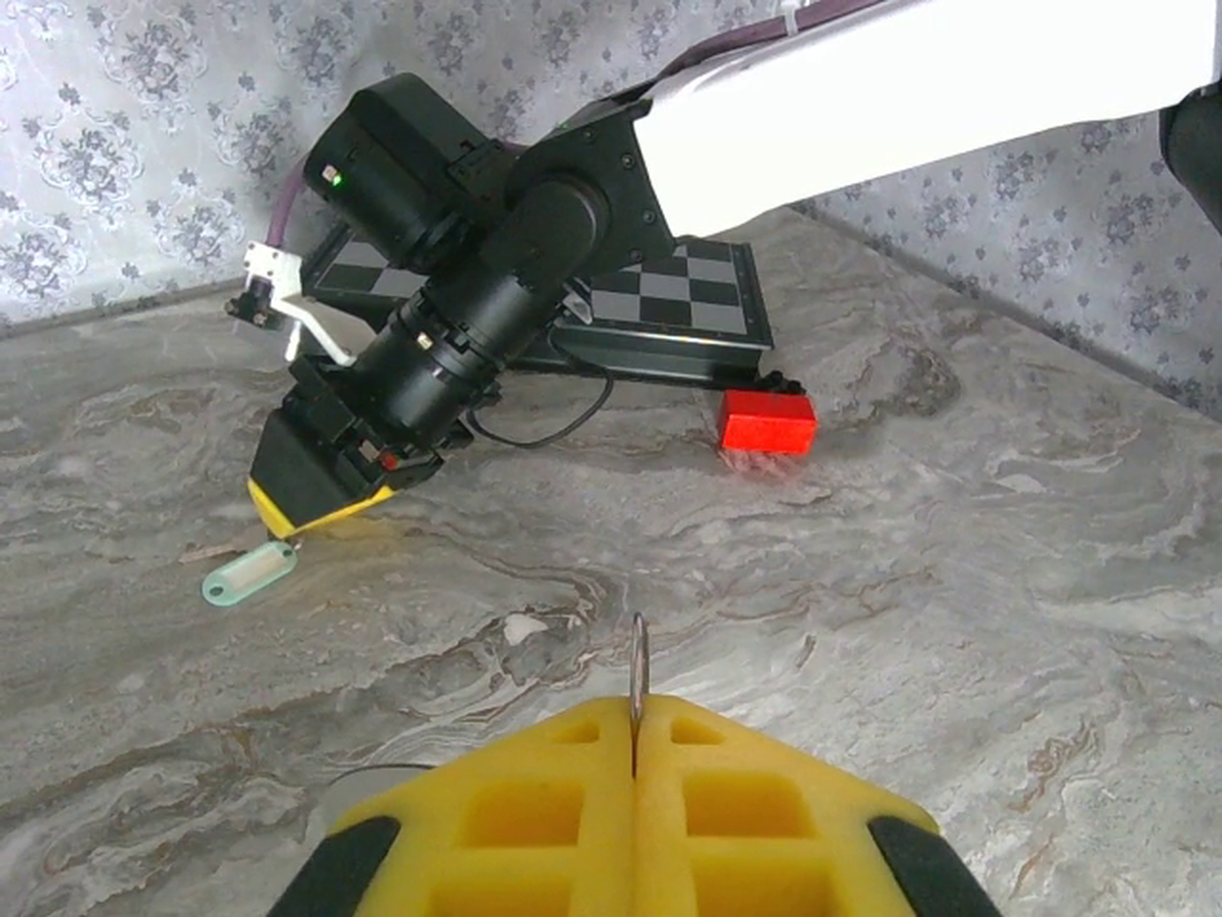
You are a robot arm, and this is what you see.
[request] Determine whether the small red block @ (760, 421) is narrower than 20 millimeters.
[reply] No
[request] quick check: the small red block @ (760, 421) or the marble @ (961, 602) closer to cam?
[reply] The marble
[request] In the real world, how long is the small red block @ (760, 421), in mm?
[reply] 63 millimeters
